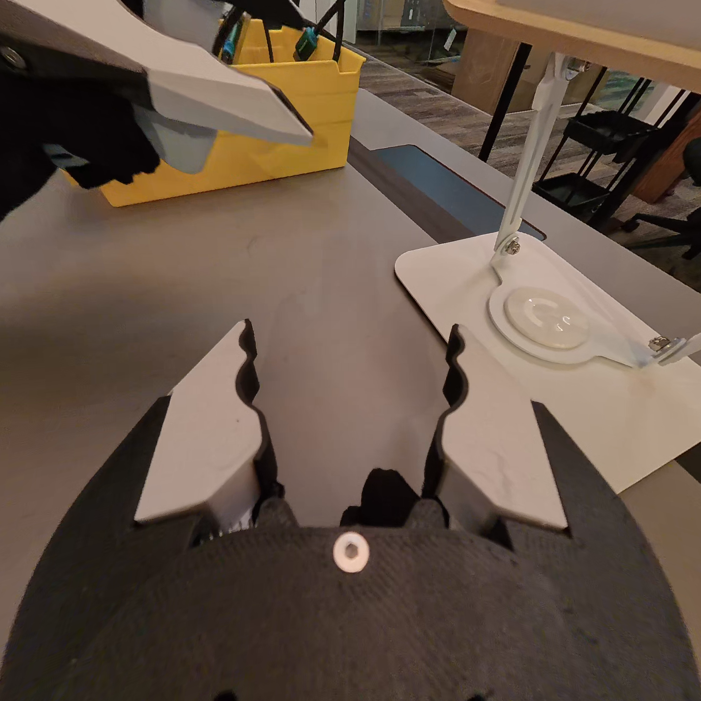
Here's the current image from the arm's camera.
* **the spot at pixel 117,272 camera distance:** 0.244 meters.
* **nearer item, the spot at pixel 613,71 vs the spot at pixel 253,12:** The spot at pixel 253,12.
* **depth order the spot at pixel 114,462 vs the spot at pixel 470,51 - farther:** The spot at pixel 470,51.
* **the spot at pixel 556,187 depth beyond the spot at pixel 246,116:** 1.650 meters.
